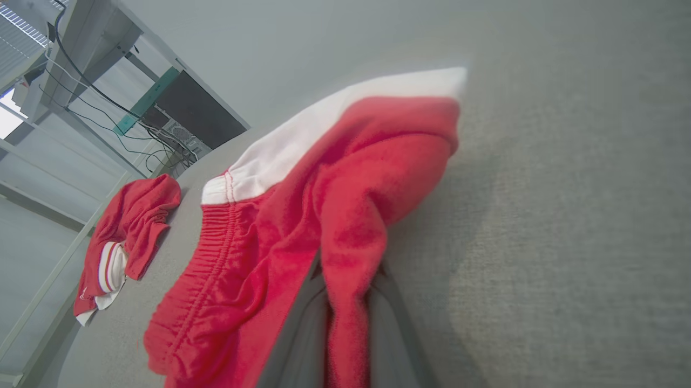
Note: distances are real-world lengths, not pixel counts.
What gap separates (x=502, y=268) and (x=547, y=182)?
0.142ft

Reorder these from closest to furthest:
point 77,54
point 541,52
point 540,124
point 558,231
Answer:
point 558,231 → point 540,124 → point 541,52 → point 77,54

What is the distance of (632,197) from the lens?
93mm

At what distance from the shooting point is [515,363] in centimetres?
8.7

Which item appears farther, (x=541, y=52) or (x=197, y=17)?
(x=197, y=17)

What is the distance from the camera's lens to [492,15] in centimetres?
22.3

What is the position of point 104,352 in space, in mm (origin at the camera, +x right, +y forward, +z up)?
(-260, 280, -175)

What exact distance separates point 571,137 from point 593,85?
1.42 inches

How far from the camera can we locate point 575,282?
0.089m

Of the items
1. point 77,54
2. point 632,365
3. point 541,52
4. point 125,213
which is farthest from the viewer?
point 77,54

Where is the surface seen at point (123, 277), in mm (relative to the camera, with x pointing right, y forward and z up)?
(-296, 352, -115)

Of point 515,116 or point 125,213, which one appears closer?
point 515,116

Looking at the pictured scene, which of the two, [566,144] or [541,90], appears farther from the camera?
[541,90]

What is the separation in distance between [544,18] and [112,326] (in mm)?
513

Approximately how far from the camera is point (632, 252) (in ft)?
0.278

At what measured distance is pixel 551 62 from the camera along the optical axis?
15.3cm

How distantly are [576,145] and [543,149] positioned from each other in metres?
0.012

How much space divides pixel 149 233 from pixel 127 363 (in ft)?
0.518

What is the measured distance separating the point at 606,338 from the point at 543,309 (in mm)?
18

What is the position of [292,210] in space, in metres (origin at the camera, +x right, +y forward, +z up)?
(-0.022, 0.117, -0.008)

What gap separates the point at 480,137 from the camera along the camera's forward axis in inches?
5.79

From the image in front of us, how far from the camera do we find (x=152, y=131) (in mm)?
1077

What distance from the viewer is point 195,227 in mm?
302
